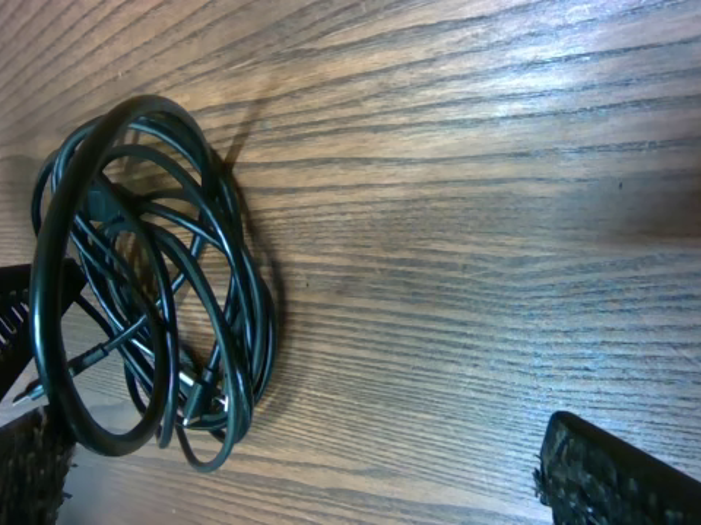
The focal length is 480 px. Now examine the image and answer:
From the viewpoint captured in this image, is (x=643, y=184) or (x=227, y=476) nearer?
(x=643, y=184)

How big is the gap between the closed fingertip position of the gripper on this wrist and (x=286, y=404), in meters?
0.122

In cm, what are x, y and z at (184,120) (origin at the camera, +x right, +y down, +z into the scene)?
(-6.0, -5.1, 16.5)

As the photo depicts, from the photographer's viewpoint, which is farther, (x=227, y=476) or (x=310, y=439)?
(x=227, y=476)

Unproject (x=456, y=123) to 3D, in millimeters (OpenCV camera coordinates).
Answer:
(29, -39, 136)

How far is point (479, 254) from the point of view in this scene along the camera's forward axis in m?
0.145

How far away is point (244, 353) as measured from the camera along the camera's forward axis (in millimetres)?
190

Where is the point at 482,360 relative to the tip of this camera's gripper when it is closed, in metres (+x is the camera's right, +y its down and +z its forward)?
(0.050, -0.003, 0.062)

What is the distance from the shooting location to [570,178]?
0.127 m

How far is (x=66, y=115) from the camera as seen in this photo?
0.221m

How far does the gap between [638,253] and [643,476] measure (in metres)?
0.069

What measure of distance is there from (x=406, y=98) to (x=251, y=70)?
0.191 ft

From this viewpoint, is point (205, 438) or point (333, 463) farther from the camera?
point (205, 438)

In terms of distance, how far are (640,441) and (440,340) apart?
6.2 cm

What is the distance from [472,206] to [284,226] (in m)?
0.071

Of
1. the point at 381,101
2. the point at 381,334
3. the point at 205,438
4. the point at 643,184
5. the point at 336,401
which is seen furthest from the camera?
the point at 205,438

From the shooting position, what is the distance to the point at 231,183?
0.601 ft

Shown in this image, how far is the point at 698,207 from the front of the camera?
11.6 cm

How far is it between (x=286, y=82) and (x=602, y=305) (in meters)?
0.117

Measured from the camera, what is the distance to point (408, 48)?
135 mm

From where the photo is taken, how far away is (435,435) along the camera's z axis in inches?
6.92

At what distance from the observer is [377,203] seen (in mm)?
156

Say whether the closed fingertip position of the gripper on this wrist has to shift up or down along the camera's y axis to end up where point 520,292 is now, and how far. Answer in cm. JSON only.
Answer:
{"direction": "up", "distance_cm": 2.6}

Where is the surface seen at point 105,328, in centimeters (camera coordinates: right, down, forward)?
(-13.9, 3.8, 25.8)

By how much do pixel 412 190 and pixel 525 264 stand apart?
39mm

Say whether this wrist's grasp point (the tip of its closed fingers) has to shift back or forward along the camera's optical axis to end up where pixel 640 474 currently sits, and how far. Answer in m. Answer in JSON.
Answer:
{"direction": "back", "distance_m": 0.022}

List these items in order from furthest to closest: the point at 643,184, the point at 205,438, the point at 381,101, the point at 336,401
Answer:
the point at 205,438, the point at 336,401, the point at 381,101, the point at 643,184
